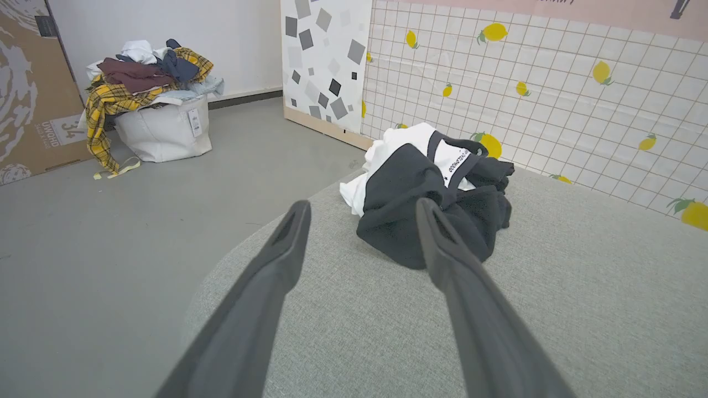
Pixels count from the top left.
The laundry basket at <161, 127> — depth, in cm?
109.1
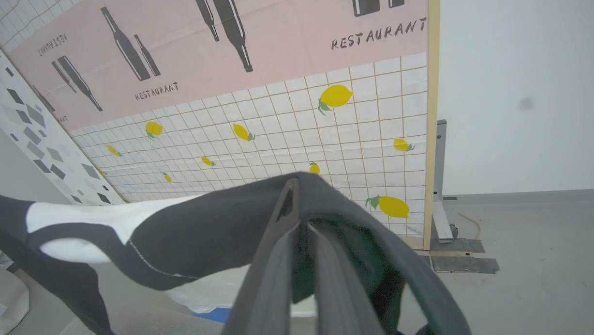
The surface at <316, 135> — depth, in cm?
61.1
